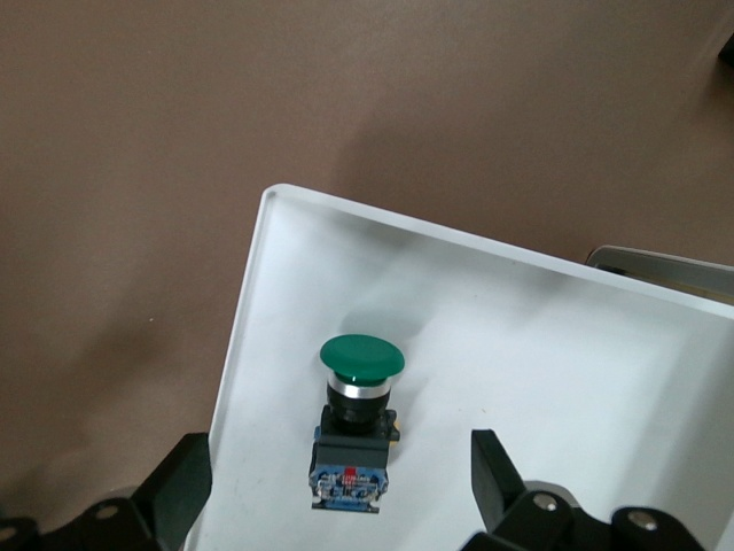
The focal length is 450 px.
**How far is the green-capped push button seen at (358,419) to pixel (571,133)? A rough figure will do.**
Around 22 cm.

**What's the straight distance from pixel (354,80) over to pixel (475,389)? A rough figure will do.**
Around 20 cm.

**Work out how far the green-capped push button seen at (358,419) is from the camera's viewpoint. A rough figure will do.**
Around 21 cm.

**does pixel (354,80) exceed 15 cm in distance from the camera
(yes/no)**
Yes.

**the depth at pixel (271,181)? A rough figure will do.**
Around 28 cm.

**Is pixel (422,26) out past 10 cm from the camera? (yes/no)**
Yes.

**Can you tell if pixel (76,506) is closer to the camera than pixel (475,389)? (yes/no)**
No.

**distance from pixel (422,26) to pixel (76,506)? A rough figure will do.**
Around 41 cm.

